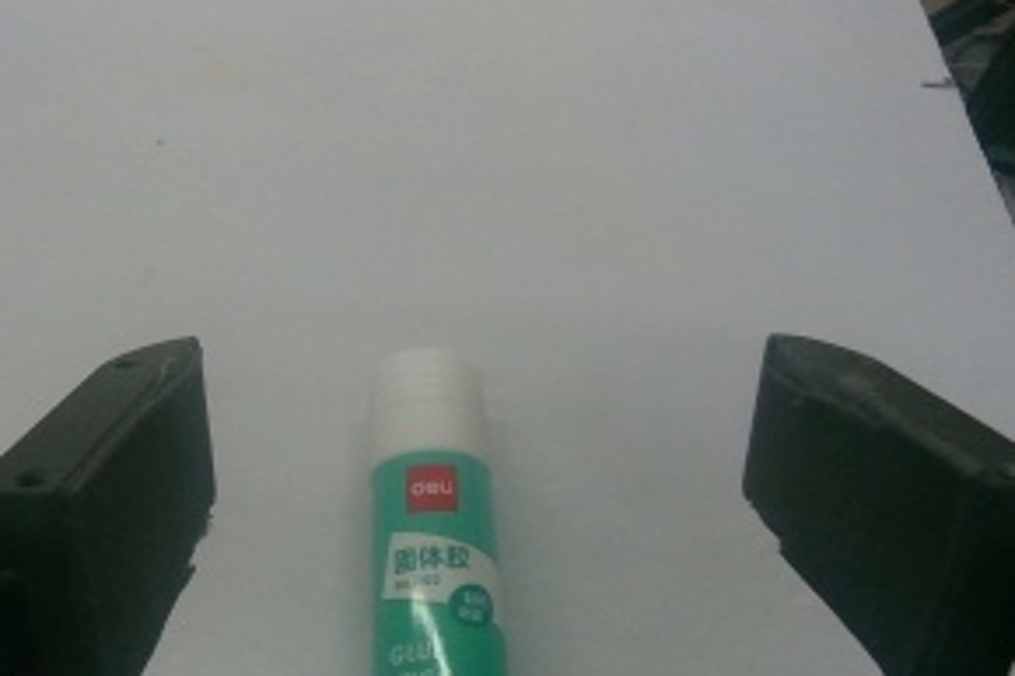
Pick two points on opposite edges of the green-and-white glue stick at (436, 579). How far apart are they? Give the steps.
Physical span ≈ 2.3 cm
Endpoints: (376, 579), (498, 579)
Apparent span = 498 - 376 = 122 px
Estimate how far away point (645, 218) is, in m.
0.225
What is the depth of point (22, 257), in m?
0.226
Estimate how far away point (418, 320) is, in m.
0.207
